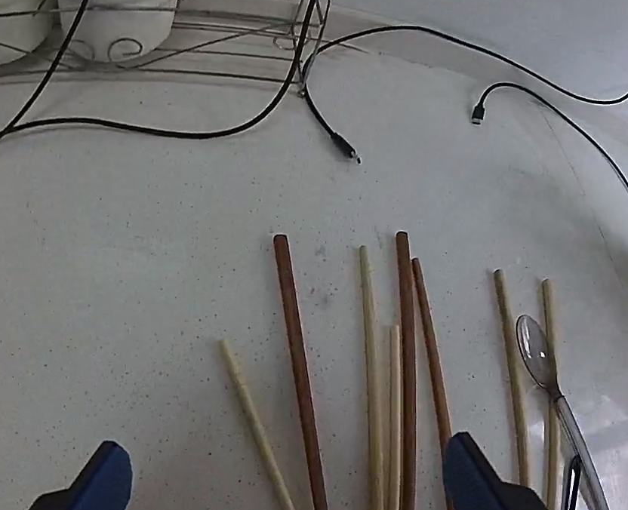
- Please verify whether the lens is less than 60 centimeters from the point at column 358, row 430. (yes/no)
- Yes
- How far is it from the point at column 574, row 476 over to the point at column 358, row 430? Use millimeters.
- Around 161 millimeters
